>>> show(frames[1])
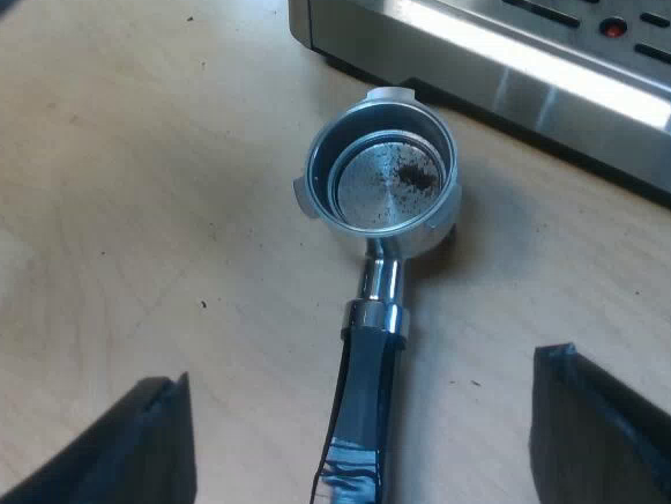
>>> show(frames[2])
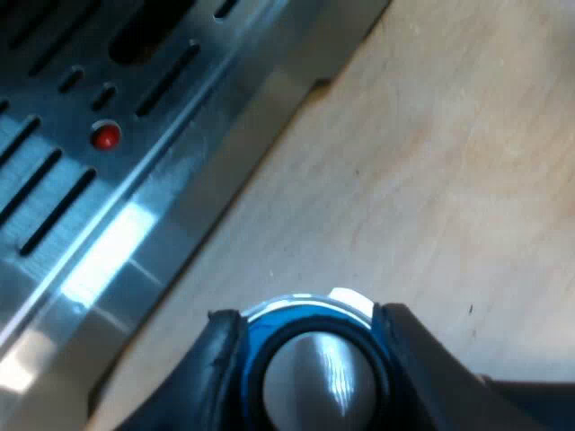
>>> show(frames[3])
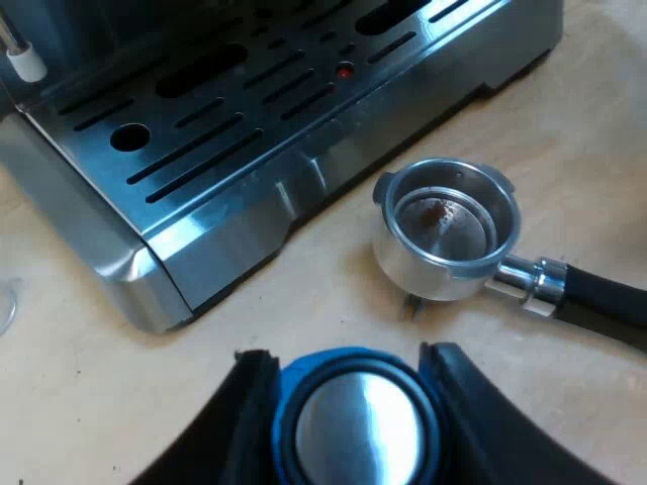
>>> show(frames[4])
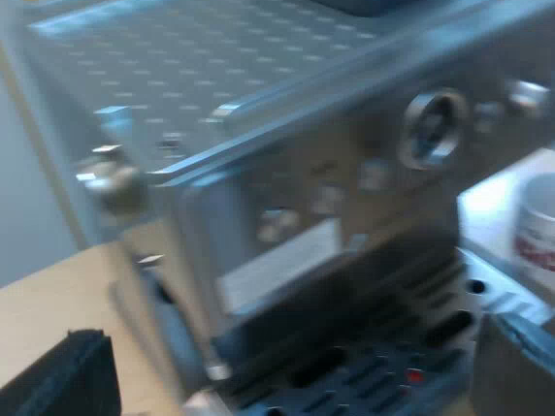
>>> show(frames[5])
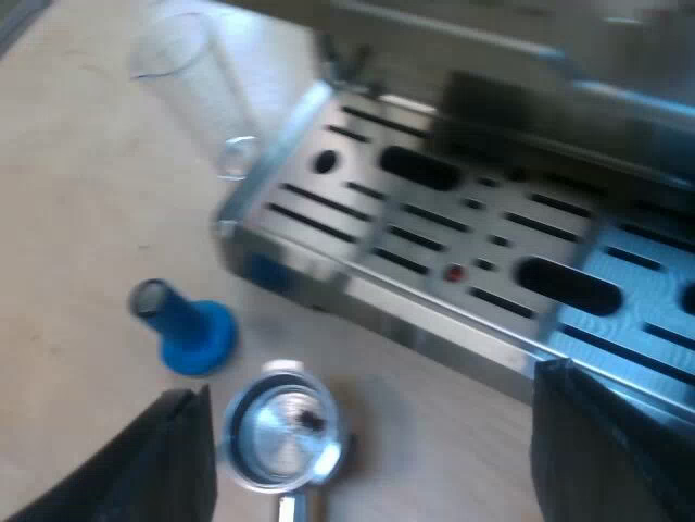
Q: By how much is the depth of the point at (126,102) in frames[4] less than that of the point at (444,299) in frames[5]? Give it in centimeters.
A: 4.7
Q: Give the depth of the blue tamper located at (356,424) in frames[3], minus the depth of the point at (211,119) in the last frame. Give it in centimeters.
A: -35.0
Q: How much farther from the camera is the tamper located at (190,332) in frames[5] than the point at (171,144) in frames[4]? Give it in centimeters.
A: 14.0
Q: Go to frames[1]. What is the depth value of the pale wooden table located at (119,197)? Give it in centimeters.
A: 37.2
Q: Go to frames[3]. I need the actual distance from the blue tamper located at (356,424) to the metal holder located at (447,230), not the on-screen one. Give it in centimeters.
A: 20.4
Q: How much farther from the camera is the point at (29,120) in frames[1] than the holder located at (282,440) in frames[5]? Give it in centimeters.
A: 7.1
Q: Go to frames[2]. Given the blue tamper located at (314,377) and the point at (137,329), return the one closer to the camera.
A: blue tamper located at (314,377)
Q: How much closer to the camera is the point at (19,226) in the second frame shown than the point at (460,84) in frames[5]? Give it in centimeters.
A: 18.9
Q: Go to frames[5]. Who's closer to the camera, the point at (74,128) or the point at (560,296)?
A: point at (560,296)
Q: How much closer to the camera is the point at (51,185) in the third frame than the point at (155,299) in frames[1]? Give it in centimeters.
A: 4.8
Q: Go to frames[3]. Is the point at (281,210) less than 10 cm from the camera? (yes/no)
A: no
